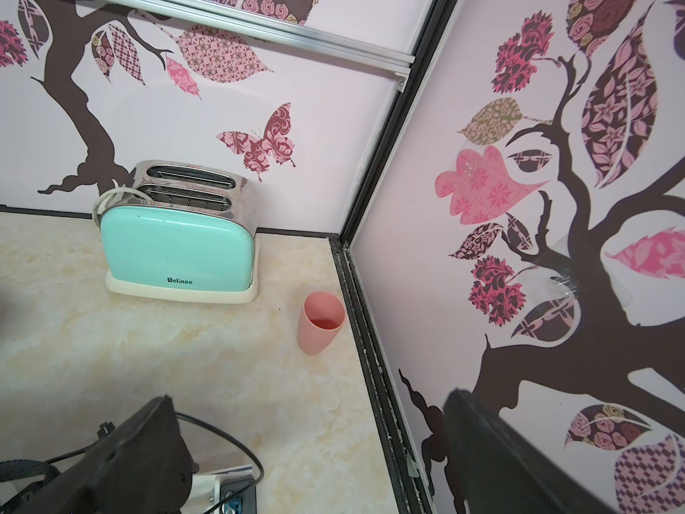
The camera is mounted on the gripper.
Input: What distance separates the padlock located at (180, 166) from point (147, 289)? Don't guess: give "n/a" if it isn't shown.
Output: n/a
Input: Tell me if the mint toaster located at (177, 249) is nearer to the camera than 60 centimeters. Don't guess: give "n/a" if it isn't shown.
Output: Yep.
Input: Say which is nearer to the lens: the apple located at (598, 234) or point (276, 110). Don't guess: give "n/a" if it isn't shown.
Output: n/a
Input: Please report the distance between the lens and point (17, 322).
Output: The camera is 41.3 centimeters from point (17, 322).
